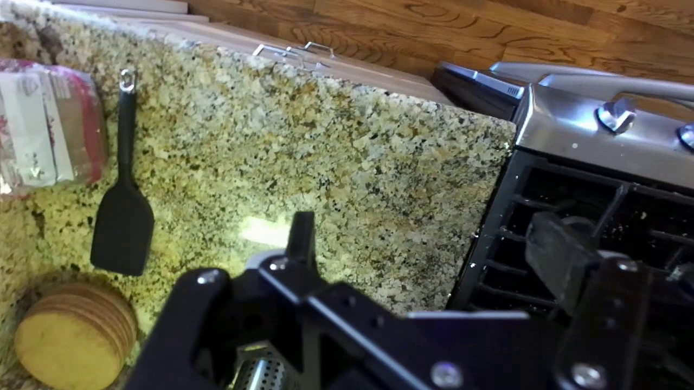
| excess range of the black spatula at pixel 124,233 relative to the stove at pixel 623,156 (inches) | 4 |
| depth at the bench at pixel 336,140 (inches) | 24 |
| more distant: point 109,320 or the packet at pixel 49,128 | point 109,320 |
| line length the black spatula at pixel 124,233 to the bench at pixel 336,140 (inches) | 16 |
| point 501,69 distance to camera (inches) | 38 |
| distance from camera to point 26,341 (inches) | 28 |
